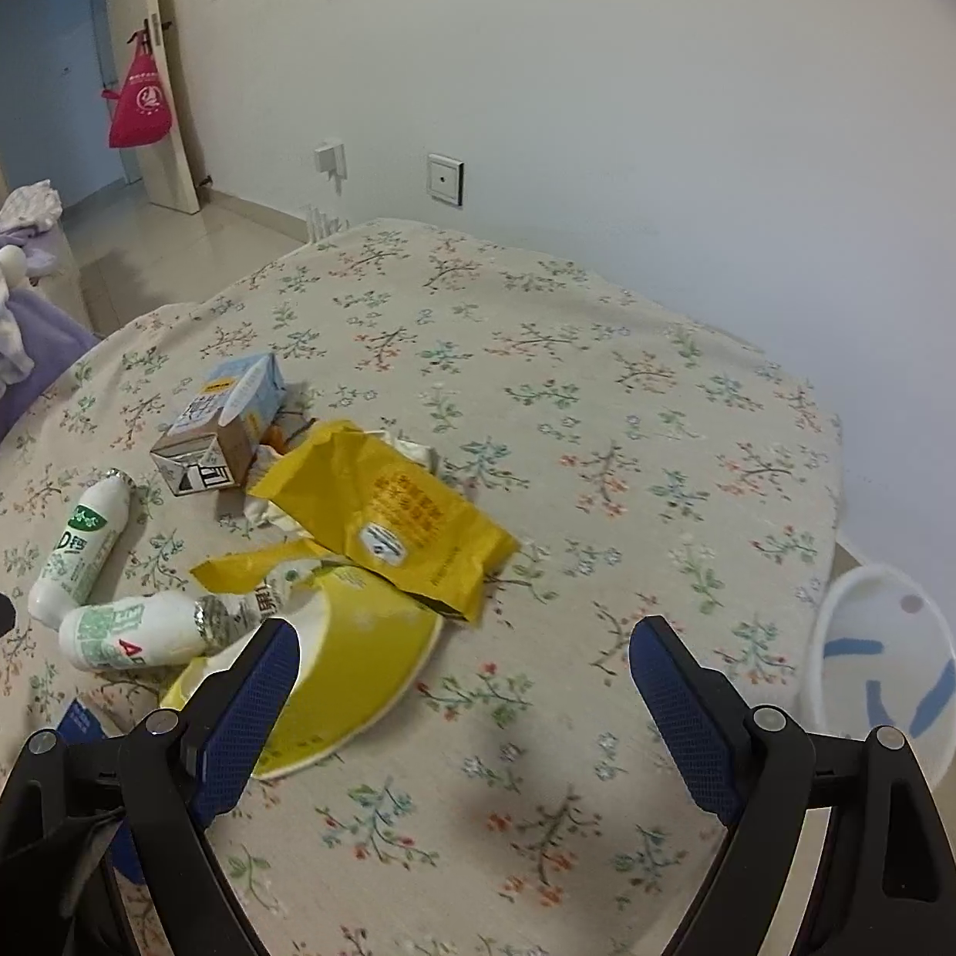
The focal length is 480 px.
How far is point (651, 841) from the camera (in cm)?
16.1
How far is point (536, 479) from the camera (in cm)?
28.8
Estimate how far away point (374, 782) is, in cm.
18.6
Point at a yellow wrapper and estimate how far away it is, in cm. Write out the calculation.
Position in the image: (366, 501)
Opposite edges: (292, 451), (482, 582)
Span in pixels = sqrt((482 - 292)^2 + (582 - 451)^2) = 231 px
Actual span ≈ 11.0 cm
Depth = focal length * actual span / span in pixels = 480 * 11.0 / 231 = 22.9 cm
